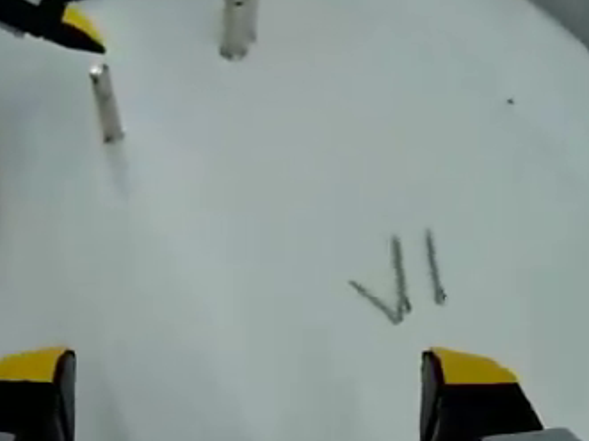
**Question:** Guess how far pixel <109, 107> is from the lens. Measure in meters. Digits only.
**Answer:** 0.23

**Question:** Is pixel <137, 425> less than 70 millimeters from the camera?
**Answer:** no

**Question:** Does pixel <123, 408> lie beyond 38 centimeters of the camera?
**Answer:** no

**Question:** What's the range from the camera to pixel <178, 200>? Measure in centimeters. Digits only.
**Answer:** 23

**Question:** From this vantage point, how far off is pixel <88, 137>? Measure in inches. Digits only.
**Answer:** 10

